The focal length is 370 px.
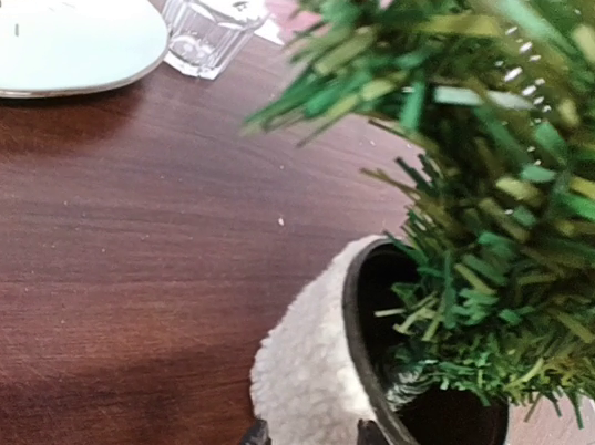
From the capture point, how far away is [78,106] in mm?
174

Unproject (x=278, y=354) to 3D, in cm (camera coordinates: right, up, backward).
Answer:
(-0.7, -4.6, -12.6)

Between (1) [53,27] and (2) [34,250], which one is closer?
(2) [34,250]

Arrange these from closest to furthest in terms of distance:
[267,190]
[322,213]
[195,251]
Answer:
1. [195,251]
2. [267,190]
3. [322,213]

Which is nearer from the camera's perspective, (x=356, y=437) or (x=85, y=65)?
(x=356, y=437)

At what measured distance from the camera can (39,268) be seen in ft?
0.381

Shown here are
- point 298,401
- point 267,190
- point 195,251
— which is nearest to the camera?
point 298,401

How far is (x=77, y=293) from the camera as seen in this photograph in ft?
0.396

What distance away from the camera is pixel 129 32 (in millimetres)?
219

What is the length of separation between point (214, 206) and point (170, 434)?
0.118 metres

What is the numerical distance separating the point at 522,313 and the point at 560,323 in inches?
0.42

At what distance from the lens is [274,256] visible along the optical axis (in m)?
0.200

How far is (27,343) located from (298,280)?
137 millimetres

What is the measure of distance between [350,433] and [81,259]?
4.58 inches

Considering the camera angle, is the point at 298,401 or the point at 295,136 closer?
the point at 298,401

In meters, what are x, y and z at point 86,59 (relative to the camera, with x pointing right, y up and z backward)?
(-0.124, 0.098, -0.183)

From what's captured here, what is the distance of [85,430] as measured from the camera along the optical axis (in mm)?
94

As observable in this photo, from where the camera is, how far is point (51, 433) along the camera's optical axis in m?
0.086

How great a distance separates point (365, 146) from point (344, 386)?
320 millimetres

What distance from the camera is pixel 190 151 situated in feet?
0.687

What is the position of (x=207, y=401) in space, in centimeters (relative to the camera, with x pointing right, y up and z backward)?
(-3.5, -6.7, -12.7)

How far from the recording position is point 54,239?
5.00 inches

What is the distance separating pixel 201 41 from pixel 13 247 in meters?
0.192
